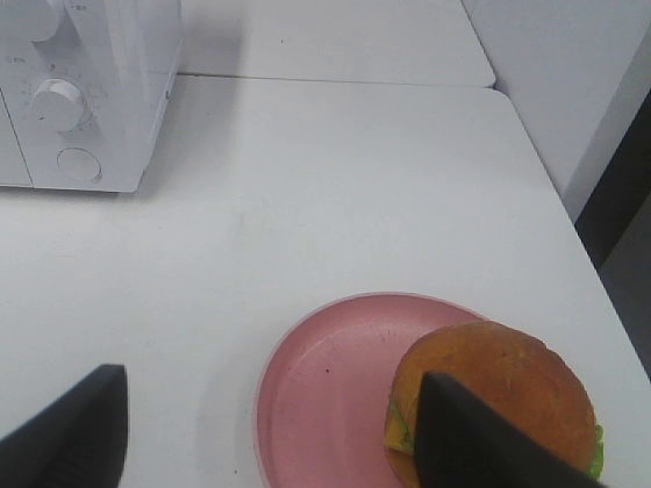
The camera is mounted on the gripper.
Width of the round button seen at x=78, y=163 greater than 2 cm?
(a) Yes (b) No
(a)
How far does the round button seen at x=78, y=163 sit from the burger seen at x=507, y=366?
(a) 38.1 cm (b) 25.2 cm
(a)
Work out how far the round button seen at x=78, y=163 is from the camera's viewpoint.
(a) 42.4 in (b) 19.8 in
(b)
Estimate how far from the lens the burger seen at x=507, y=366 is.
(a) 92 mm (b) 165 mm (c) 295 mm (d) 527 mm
(c)
